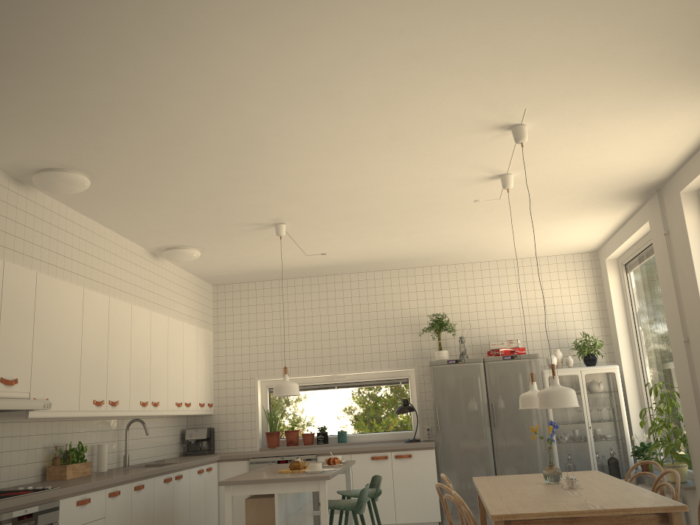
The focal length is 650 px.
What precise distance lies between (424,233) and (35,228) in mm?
3353

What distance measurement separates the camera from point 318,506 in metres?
6.73

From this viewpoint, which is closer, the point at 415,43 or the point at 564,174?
the point at 415,43

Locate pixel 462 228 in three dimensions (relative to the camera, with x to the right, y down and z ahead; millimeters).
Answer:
(1064, -324, 6146)

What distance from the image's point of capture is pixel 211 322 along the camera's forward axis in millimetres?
7850

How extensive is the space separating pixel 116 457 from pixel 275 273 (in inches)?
103

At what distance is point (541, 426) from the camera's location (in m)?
6.66

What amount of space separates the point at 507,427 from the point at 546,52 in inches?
178

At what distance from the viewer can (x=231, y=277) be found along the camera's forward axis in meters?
7.64

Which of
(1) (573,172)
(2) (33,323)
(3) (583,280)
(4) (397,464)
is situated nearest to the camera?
(2) (33,323)

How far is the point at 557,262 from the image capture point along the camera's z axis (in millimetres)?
7512

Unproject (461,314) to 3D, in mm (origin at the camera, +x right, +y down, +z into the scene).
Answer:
(1284, 599, 7528)

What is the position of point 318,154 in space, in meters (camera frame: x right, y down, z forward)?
(-0.20, -0.70, 4.21)

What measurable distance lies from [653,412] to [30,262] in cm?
586

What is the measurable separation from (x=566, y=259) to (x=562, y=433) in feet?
6.53

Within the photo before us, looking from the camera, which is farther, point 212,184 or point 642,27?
point 212,184

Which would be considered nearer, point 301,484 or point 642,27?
point 642,27

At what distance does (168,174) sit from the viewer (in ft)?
14.4

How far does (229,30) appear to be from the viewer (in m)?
2.82

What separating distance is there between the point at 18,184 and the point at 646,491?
424cm

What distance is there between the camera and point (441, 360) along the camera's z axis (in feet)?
22.8

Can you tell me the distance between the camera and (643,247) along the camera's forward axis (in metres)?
6.35

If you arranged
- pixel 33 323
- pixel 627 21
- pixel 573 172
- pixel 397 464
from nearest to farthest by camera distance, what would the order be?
pixel 627 21 → pixel 33 323 → pixel 573 172 → pixel 397 464
